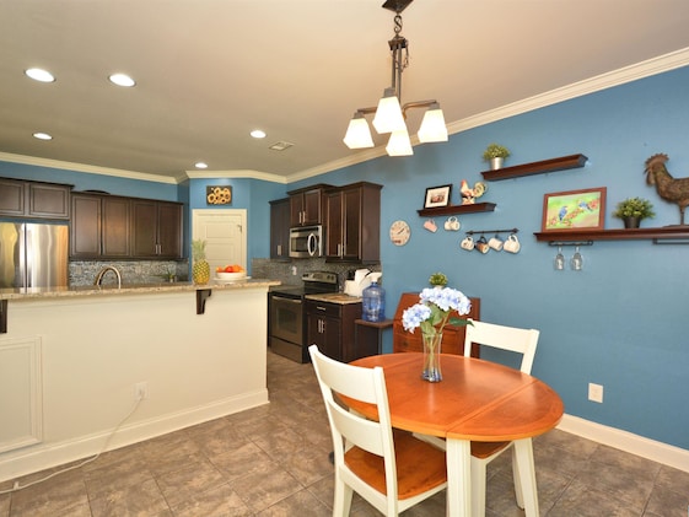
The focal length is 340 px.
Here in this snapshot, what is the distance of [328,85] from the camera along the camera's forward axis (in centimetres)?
255

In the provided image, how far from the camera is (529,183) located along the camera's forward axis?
2.89 meters

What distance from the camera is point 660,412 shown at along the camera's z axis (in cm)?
233

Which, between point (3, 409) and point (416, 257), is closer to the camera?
point (3, 409)

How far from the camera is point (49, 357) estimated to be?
2.02m

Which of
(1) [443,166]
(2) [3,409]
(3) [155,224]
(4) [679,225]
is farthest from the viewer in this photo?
(3) [155,224]

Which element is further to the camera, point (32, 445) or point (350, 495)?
point (32, 445)

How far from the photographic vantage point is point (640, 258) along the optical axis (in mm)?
2389

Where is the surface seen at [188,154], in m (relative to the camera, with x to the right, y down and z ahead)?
(-1.98, -1.32, 4.23)

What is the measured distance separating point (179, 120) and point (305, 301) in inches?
94.4

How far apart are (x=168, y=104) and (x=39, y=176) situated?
300 cm

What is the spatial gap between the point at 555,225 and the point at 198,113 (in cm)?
313

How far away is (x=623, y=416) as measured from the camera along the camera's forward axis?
8.06 ft

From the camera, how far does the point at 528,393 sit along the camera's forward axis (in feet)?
4.88

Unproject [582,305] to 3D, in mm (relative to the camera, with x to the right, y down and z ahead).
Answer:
(1743, 344, 2620)

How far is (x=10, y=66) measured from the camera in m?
2.19

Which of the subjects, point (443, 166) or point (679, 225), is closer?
point (679, 225)

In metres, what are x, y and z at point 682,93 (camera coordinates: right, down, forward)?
(2.11, -1.03, 2.27)

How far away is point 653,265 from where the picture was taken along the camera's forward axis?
234 cm

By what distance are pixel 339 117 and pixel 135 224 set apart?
3.60m

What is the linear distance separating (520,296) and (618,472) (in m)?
1.26

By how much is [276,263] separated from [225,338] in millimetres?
2747

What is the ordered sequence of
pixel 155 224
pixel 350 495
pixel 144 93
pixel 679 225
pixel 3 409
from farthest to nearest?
pixel 155 224, pixel 144 93, pixel 679 225, pixel 3 409, pixel 350 495
